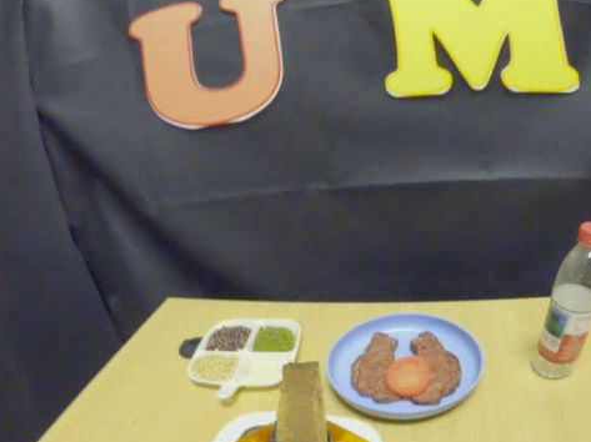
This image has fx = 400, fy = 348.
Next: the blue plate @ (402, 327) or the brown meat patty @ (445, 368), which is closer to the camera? the brown meat patty
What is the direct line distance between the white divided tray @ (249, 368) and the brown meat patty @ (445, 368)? approximately 27.1 cm
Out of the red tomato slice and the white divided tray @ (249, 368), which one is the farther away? the white divided tray
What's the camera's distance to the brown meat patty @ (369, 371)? approximately 51.2 cm
